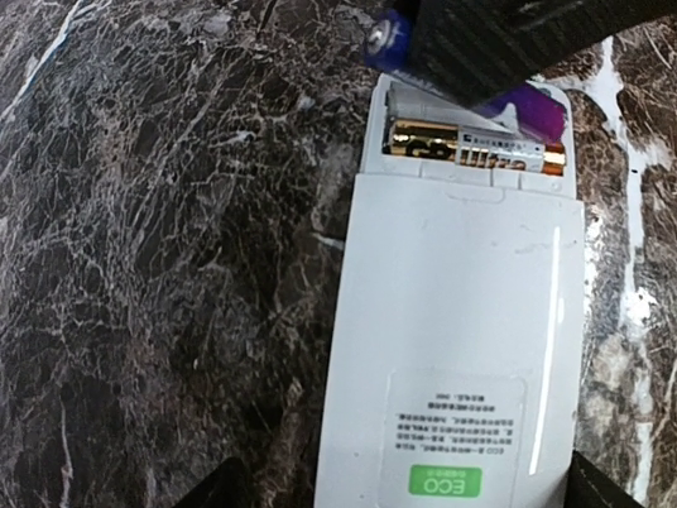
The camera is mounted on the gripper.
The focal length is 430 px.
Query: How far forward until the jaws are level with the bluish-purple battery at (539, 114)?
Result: Approx. 2.0 cm
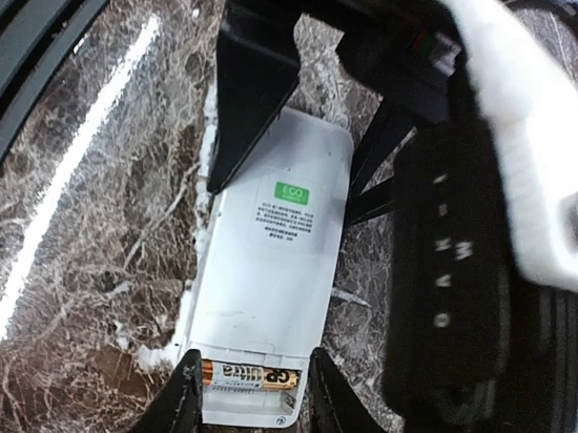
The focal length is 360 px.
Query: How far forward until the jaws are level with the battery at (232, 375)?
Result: Approx. 1.9 cm
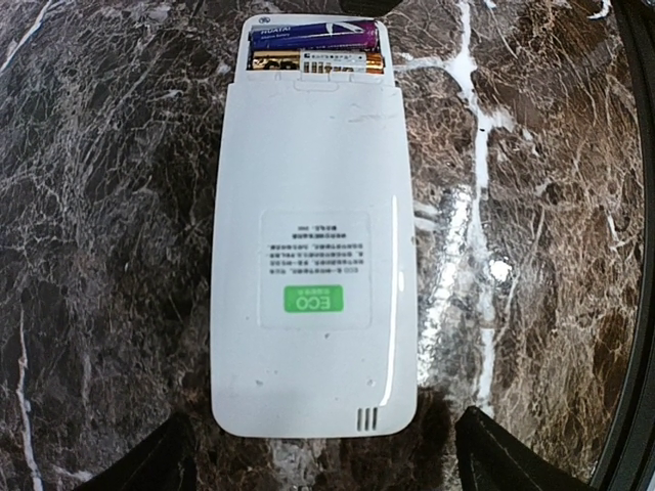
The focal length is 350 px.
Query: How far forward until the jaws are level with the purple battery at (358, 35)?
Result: Approx. 5.8 cm
